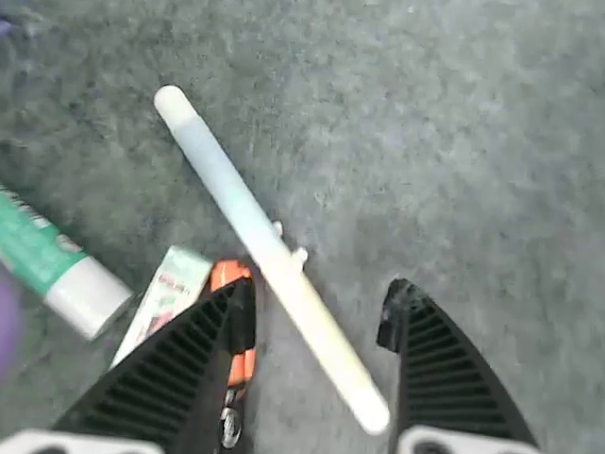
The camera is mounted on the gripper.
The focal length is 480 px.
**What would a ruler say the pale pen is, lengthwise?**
About 15.0 cm.

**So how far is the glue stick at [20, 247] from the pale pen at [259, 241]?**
About 8.1 cm.

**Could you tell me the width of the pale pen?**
About 1.2 cm.

